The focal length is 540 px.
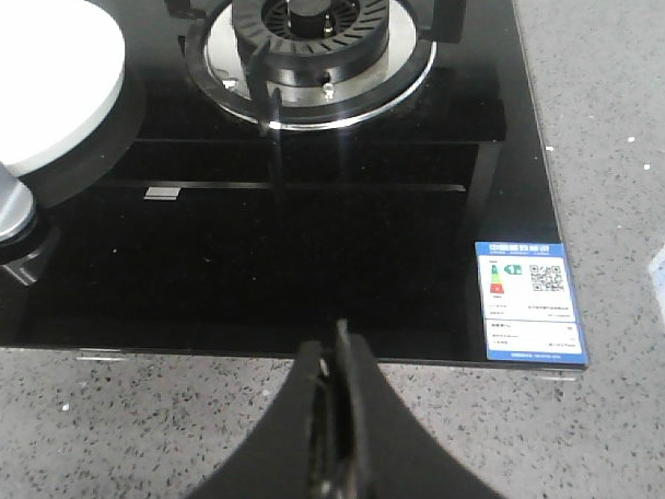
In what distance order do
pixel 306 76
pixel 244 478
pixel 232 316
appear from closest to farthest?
pixel 244 478, pixel 232 316, pixel 306 76

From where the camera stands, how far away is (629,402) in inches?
10.11

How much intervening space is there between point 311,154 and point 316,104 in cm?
3.5

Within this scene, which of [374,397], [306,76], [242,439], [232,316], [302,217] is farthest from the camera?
[306,76]

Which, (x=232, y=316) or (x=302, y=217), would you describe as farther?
(x=302, y=217)

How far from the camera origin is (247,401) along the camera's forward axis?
0.27 metres

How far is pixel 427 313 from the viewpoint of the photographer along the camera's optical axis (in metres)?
0.28

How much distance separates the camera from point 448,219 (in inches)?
12.08

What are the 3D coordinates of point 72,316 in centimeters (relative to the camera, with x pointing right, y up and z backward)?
(-13.8, -3.6, -28.8)

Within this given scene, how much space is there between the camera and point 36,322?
0.29 m

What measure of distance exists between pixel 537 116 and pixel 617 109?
53mm

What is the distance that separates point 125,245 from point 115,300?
0.113 feet

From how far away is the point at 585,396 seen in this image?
0.26m

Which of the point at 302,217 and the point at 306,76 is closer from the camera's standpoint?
the point at 302,217

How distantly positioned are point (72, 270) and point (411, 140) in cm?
21.5

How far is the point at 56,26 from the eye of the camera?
1.323 feet

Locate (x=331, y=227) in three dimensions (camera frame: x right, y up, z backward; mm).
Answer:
(0, 13, -308)

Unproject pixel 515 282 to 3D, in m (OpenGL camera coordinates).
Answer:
(0.095, -0.017, -0.283)

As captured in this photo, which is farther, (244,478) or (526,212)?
(526,212)

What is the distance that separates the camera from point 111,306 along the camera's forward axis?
0.29m

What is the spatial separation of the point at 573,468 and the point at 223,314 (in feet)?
0.59

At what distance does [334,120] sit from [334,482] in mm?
278

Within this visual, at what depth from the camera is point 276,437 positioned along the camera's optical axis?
0.08m
